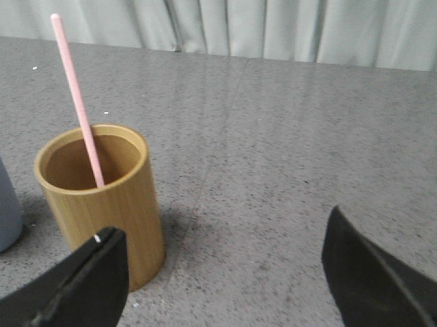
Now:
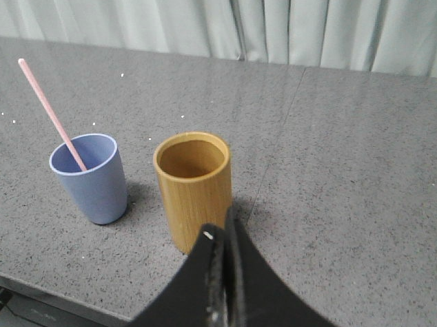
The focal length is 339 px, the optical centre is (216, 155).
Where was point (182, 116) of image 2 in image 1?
[105, 113]
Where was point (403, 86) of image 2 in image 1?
[351, 77]
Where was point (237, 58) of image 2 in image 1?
[173, 49]
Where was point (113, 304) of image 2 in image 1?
out of view
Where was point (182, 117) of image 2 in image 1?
[105, 113]
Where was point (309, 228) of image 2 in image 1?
[259, 244]
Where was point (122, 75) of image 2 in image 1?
[34, 68]
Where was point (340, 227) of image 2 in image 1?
[296, 238]
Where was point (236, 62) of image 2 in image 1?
[171, 53]
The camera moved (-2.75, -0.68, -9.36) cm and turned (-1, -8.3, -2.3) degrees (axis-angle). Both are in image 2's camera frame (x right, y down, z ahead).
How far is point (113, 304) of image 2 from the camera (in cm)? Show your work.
Same point in image 1: out of view, so can't triangulate
Estimated depth ≈ 36.9 cm
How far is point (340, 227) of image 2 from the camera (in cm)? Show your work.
Same point in image 1: (296, 238)
Lens distortion: small
Without the rotation = (296, 238) rotated by (1, 8.3, 2.3) degrees = (346, 240)
Parallax in y = 240 - 227 = 13 px
Pixels from centre = 240 - 155 = 85 px
Depth = (focal length × move down - pixels from centre × move ahead) / parallax = (339 × (-0.68) - 85 × (-9.36)) / 13 = (-230.52 - (-795.6)) / 13 = 565.08 / 13 = 43.5 cm
